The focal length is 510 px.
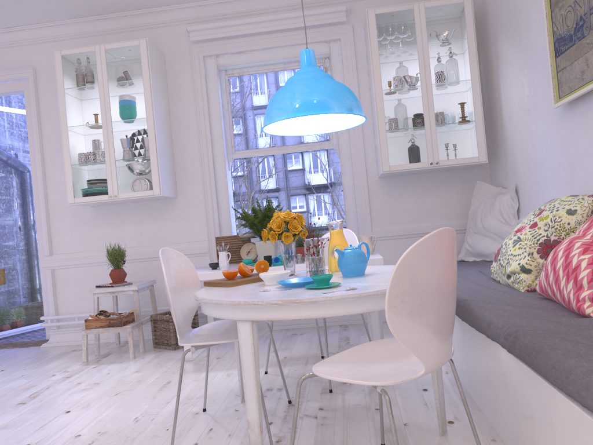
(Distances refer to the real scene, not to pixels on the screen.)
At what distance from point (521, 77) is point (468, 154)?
73 cm

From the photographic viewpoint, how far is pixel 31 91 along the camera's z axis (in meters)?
4.73

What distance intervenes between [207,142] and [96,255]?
1.45 m

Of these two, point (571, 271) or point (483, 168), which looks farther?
point (483, 168)

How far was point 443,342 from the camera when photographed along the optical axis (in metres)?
1.47

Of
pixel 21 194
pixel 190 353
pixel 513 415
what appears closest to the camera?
pixel 513 415

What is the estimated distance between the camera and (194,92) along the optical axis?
15.1 feet

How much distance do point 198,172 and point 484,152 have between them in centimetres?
242

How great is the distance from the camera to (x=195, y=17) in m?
4.58

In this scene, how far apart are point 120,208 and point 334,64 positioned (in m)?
2.32

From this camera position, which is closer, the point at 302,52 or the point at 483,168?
the point at 302,52

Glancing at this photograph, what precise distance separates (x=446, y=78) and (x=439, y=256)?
2.94m

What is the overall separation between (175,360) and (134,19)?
3.02 m

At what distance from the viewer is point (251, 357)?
193 cm

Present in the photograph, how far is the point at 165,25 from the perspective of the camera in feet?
15.2

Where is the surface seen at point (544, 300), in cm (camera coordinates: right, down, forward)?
(102, 32, 211)

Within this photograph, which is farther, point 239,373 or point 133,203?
point 133,203

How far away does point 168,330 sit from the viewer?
408 cm

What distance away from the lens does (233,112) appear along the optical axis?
4721mm

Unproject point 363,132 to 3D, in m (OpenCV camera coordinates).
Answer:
(0.59, -0.78, 4.46)

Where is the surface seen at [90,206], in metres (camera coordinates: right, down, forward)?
(-1.88, -0.15, 4.69)

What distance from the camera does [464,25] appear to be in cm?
399

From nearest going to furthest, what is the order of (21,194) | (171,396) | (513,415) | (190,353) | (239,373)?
(513,415), (239,373), (171,396), (190,353), (21,194)
